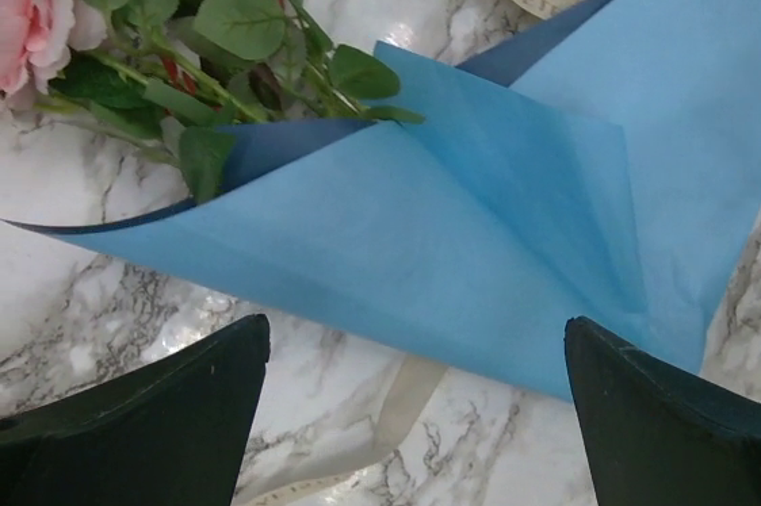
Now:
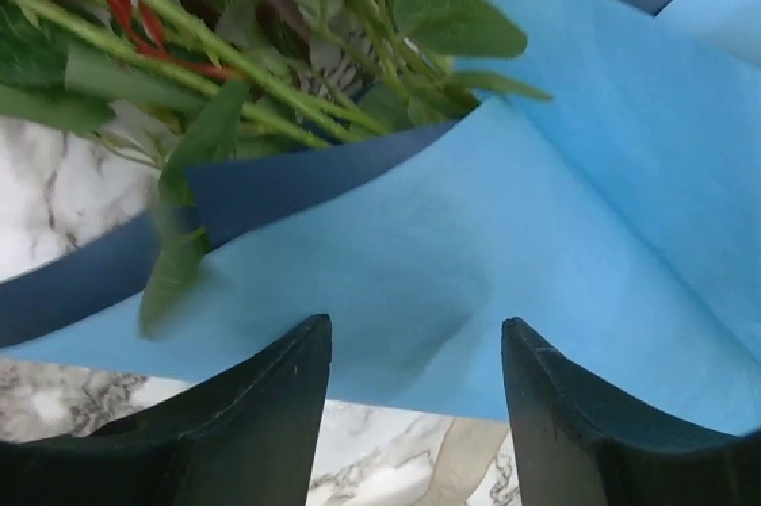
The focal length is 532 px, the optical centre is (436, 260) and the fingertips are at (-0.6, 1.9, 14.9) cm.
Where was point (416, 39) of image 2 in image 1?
[343, 91]
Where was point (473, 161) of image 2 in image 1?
[372, 154]
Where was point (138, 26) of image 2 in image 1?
[180, 83]
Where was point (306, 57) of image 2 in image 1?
[280, 108]
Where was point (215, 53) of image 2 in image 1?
[223, 99]
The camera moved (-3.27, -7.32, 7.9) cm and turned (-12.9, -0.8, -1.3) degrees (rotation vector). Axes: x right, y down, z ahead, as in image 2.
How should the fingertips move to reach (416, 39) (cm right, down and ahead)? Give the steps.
Match in image 1: (343, 91)
Lens distortion: small
Corrected for the turn = (343, 91) rotated by (12.9, 0.8, 1.3) degrees = (347, -55)
Disparity in y = -55 - 39 = -94 px
Pixels from centre = -55 - 260 = -315 px
Depth = (focal length * move down - pixels from centre * move ahead) / disparity = (532 * (-7.32) - (-315) * 7.9) / (-94) = (-3894.24 - (-2488.5)) / (-94) = -1405.74 / (-94) = 15.0 cm
Right of the camera = (x - centre x) * depth / focal length = (416 - 436) * 15.0 / 532 = -0.6 cm
Down from the camera = (y - centre y) * depth / focal length = (39 - 260) * 15.0 / 532 = -6.2 cm
Offset = (right, down, depth) - fingertips = (-0.6, -6.2, 15.0) - (-0.6, 1.9, 14.9) = (0.0, -8.1, 0.1) cm
Between the fingers? no
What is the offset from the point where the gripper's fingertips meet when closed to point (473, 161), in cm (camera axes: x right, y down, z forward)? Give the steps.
Match in image 1: (372, 154)
Lens distortion: small
Corrected for the turn = (372, 154) rotated by (12.9, 0.8, 1.3) degrees = (379, 20)
Disparity in y = 20 - 161 = -141 px
Pixels from centre = 20 - 260 = -240 px
Depth = (focal length * move down - pixels from centre * move ahead) / disparity = (532 * (-7.32) - (-240) * 7.9) / (-141) = (-3894.24 - (-1896)) / (-141) = -1998.24 / (-141) = 14.2 cm
Right of the camera = (x - centre x) * depth / focal length = (473 - 436) * 14.2 / 532 = 1.0 cm
Down from the camera = (y - centre y) * depth / focal length = (161 - 260) * 14.2 / 532 = -2.6 cm
Offset = (right, down, depth) - fingertips = (1.0, -2.6, 14.2) - (-0.6, 1.9, 14.9) = (1.6, -4.5, -0.7) cm
Between the fingers? no
